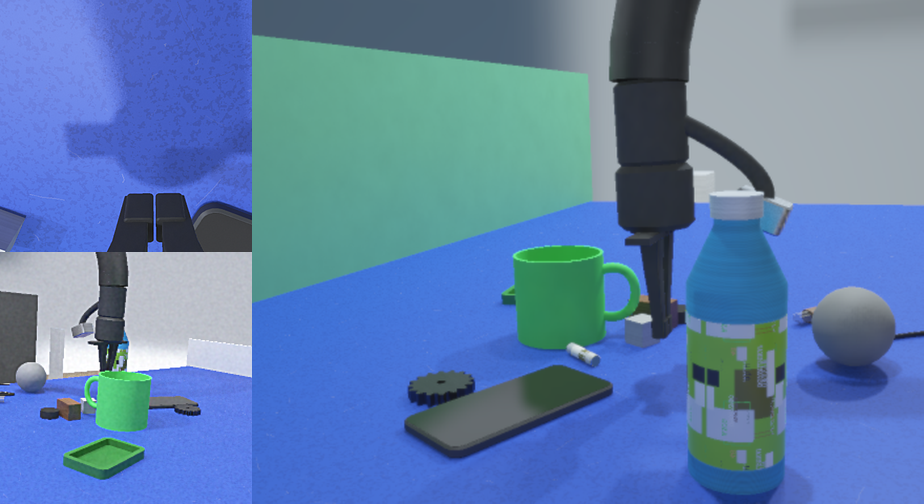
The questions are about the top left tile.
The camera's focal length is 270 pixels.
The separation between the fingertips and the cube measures 3.8 inches.
